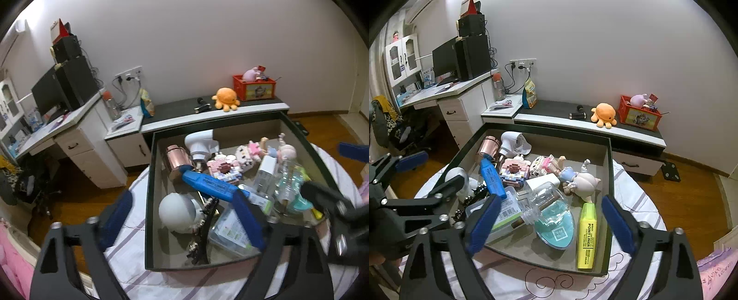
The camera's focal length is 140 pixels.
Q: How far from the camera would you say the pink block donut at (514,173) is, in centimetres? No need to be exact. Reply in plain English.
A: The pink block donut at (514,173) sits about 25 cm away.
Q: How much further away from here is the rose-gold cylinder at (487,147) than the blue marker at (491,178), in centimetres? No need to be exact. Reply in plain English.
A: Just about 5 cm.
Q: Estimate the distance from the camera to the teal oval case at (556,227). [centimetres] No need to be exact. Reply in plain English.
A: 17 cm, roughly.
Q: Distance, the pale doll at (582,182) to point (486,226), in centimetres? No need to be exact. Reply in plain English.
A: Around 16 cm, point to point.
